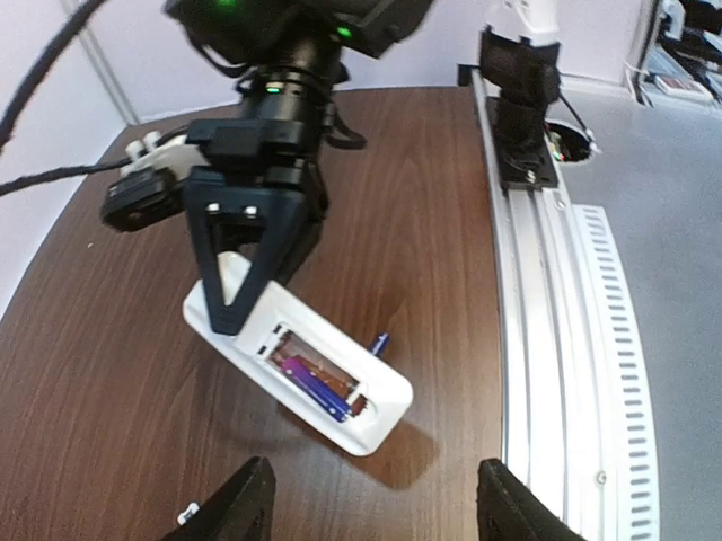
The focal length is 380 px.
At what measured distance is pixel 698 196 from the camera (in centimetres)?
35.6

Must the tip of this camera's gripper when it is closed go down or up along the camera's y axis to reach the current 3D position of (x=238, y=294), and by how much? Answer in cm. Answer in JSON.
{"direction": "up", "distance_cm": 4.7}

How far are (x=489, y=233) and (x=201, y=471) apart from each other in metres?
0.34

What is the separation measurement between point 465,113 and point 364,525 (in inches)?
19.96

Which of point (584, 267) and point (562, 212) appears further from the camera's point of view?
point (562, 212)

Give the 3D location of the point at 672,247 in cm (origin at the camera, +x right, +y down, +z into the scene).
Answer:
(32.9, -3.7, 32.3)

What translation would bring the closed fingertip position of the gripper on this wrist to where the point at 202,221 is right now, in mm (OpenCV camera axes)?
(-86, -83, 84)

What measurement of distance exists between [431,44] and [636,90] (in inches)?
14.38

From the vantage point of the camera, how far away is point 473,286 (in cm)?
33.4

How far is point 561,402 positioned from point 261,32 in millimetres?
324

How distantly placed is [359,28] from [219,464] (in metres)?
0.33

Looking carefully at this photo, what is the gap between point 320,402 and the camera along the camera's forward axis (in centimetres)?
17.7

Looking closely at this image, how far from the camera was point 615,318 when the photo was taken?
0.960 feet

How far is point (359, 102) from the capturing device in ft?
1.77

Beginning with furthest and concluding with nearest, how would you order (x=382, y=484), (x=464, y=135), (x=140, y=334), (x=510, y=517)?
(x=464, y=135)
(x=140, y=334)
(x=382, y=484)
(x=510, y=517)

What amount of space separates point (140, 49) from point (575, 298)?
2.796ft

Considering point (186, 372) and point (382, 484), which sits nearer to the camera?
point (382, 484)

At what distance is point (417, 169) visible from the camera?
0.43 m

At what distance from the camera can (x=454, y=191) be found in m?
0.41

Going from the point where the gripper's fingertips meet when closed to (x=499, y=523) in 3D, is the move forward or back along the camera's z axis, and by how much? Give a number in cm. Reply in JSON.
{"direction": "back", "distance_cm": 2.0}

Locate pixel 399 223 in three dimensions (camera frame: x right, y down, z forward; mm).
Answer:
(30, -60, 387)

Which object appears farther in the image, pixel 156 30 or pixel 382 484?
pixel 156 30

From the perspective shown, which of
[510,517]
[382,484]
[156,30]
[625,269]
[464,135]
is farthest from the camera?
[156,30]

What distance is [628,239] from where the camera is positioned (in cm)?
33.7

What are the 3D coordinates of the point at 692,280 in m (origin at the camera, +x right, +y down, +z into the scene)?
(0.334, -0.002, 0.298)

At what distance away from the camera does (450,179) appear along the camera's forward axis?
0.41m

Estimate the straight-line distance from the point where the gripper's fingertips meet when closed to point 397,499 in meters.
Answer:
0.18
